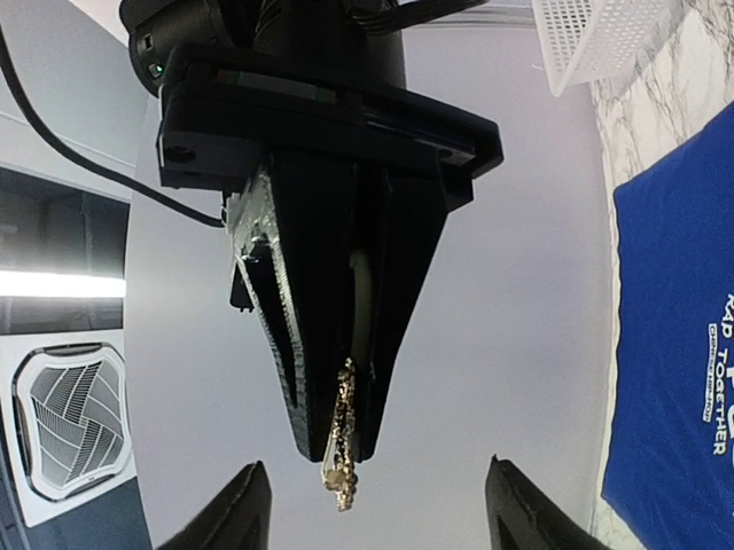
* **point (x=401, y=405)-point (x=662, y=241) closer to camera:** point (x=662, y=241)
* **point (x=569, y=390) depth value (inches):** 21.8
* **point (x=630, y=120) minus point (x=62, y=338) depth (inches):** -40.8
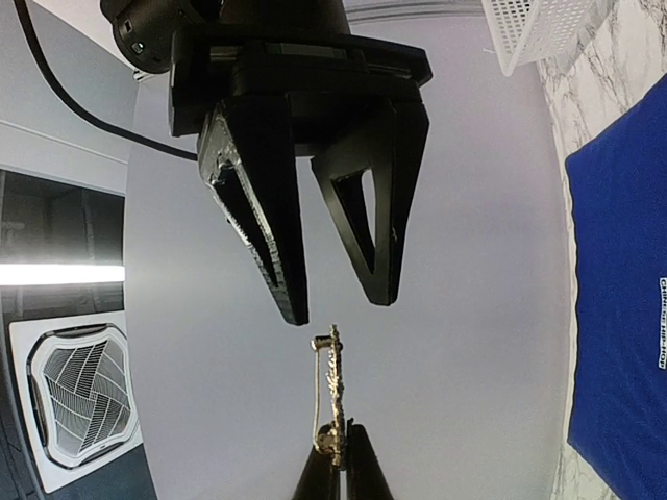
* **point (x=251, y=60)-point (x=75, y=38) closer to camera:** point (x=251, y=60)
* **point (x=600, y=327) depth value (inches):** 15.3
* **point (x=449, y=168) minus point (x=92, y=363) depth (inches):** -39.7
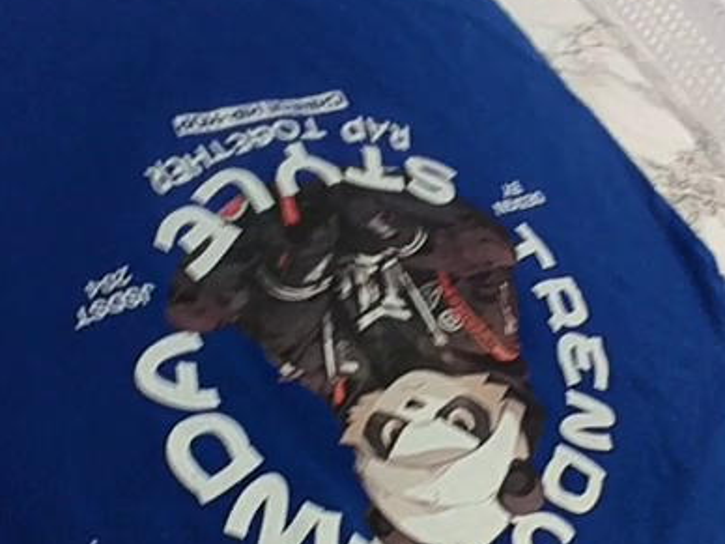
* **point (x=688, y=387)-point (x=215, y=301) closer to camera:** point (x=215, y=301)
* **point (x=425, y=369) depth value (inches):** 10.2
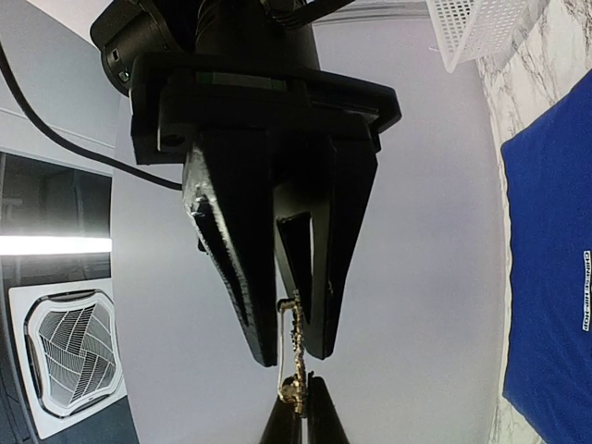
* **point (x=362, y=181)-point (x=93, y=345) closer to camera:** point (x=362, y=181)
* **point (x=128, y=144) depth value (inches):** 29.1
